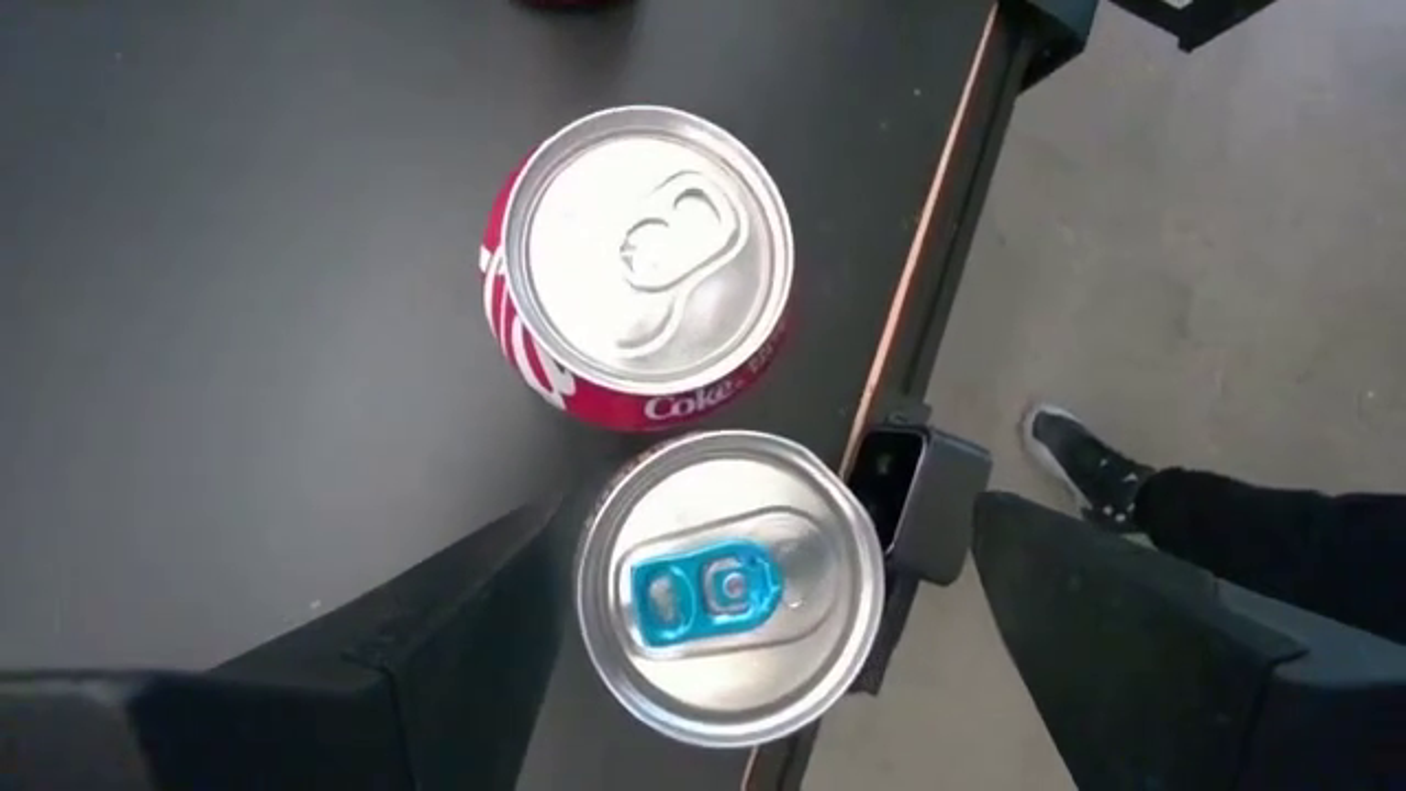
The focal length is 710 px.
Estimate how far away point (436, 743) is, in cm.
6.6
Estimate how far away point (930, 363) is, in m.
0.269
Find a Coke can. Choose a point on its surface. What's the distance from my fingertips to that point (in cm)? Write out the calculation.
Where the fingertips would meet: pixel (774, 528), depth ≈ 11.0 cm
Coke can: pixel (638, 255), depth ≈ 12.4 cm
Forward = object depth − fingertip depth = 12.4 − 11.0 = 1.4 cm
Right of the fingertips ≈ -2.2 cm
Down from the fingertips ≈ -4.5 cm
Straight-line distance = √(forward² + right² + down²) = √(1.4² + (-2.2)² + (-4.5)²) = 5.2 cm
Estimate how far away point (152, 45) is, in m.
0.223
